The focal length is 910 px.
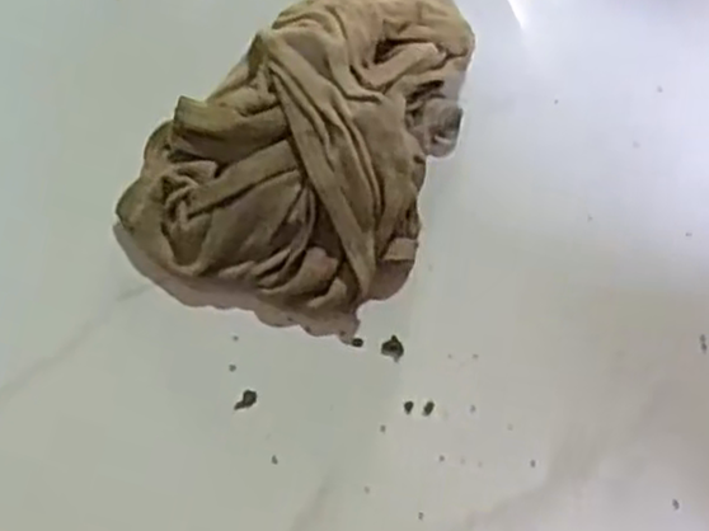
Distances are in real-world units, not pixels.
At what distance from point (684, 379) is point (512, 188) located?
126mm

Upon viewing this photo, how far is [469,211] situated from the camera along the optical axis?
0.47m

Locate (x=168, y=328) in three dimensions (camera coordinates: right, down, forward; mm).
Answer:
(-94, 32, 455)

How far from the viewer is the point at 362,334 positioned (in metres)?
0.45

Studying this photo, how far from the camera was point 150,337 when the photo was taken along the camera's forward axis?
45.4cm

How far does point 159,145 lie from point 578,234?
8.65 inches

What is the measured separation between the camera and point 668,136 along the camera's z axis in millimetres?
484

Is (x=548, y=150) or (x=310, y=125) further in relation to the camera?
(x=548, y=150)

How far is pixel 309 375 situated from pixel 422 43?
0.18m

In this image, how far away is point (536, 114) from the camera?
0.49m

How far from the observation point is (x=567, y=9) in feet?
1.67

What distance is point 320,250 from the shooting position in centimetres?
44.2

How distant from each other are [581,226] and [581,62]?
0.323 feet

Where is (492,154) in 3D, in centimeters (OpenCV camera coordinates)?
(7.3, -5.9, 48.0)

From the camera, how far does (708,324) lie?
45.0cm

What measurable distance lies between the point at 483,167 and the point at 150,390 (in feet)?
0.68

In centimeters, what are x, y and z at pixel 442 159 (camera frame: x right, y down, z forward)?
(4.7, -5.6, 47.8)

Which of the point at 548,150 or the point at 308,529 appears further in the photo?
the point at 548,150

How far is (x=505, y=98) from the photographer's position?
1.613ft

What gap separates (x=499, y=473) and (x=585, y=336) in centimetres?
8.0
